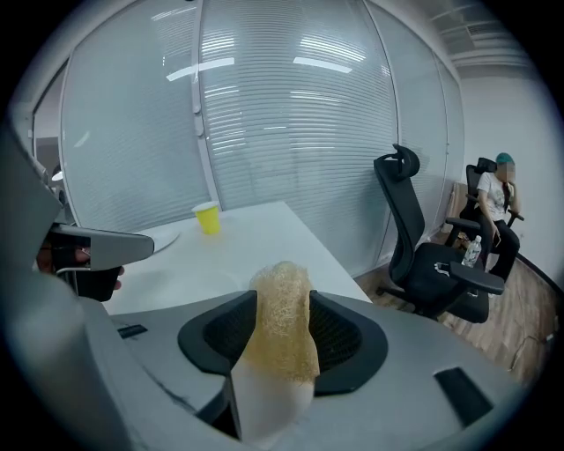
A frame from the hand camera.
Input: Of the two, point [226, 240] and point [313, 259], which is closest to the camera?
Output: point [313, 259]
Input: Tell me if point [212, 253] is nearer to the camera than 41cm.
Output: yes
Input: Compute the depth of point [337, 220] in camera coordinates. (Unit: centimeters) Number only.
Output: 71.2
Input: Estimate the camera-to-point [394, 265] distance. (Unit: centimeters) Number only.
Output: 51.9
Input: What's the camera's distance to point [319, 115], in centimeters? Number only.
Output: 46.9
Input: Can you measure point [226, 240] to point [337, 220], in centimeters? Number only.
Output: 61.4
